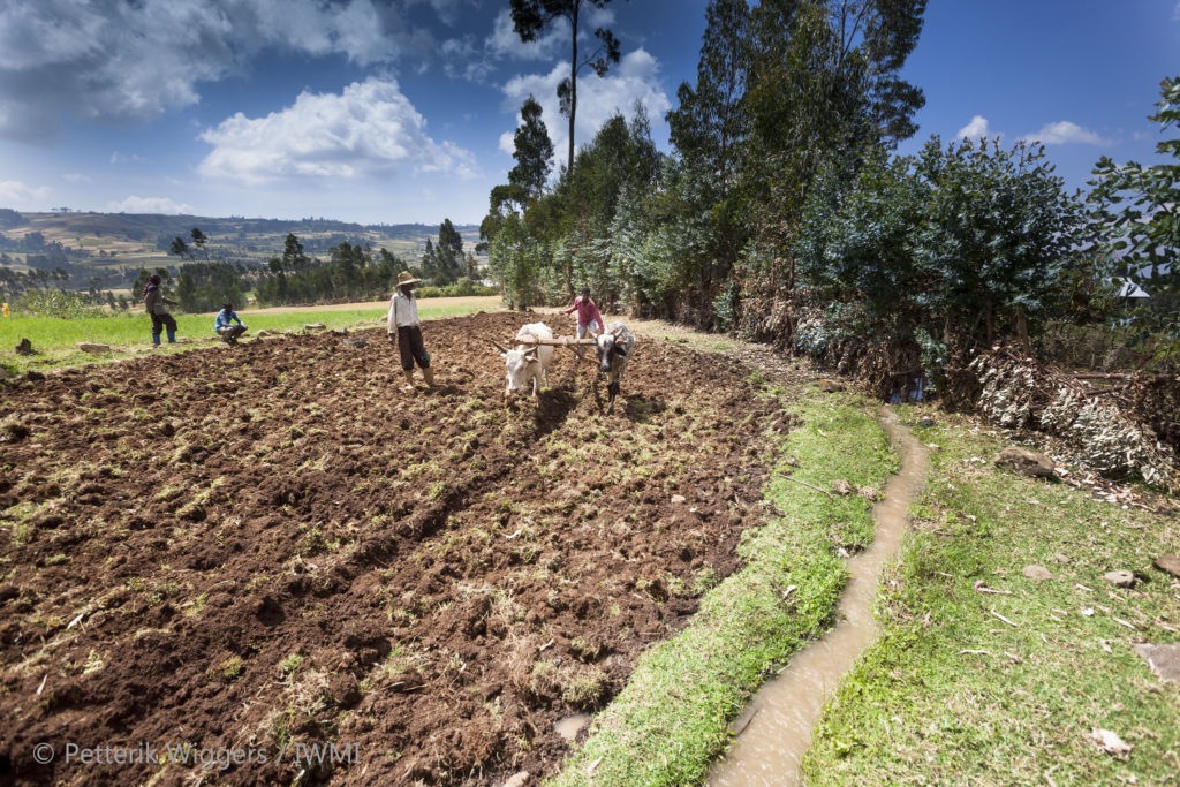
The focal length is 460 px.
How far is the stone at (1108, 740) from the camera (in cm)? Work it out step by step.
Endpoints: (1091, 730), (1129, 753)
True span ~ 24.2 cm
Apparent span = sqrt((1129 - 1091)**2 + (753 - 730)**2) = 44 px
Depth = focal length * true span / apparent span = 460 * 24.2 / 44 = 253.0 cm
